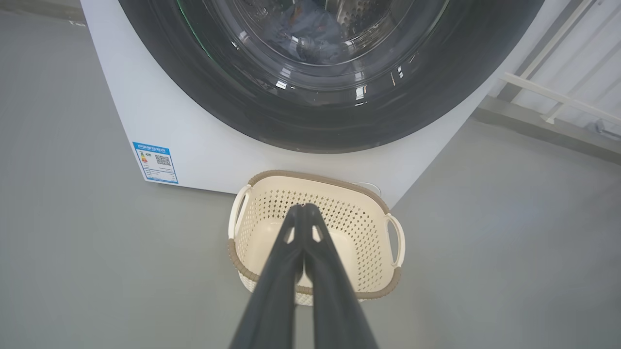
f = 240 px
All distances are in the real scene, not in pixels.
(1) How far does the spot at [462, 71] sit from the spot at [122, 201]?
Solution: 62.9 cm
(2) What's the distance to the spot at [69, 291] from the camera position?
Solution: 34.6 cm
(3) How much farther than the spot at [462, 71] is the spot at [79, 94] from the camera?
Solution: 32.9 cm
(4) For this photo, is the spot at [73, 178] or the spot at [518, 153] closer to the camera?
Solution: the spot at [73, 178]
